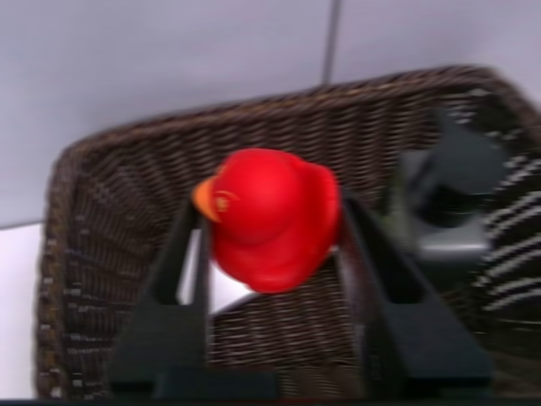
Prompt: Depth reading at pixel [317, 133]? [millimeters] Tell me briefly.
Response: The estimated depth of pixel [317, 133] from the camera is 262 mm.

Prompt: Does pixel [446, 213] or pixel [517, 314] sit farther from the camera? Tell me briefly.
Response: Between pixel [446, 213] and pixel [517, 314], the one lying at greater depth is pixel [517, 314].

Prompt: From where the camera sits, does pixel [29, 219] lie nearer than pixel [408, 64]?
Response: nope

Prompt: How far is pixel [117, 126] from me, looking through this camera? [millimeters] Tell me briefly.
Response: Along the camera's viewing axis, pixel [117, 126] is 234 mm out.

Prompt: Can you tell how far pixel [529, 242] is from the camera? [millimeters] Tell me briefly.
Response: In camera coordinates, pixel [529, 242] has a depth of 226 mm.

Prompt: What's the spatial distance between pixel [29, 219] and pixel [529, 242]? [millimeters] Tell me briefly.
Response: The distance of pixel [29, 219] from pixel [529, 242] is about 383 mm.

